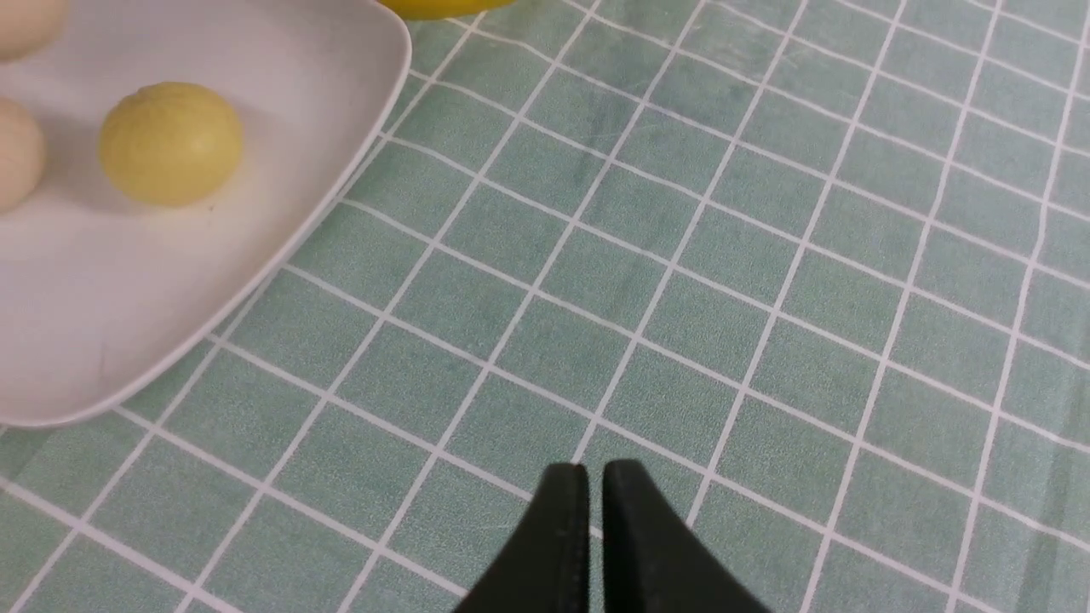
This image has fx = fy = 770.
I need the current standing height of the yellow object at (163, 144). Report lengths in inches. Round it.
2
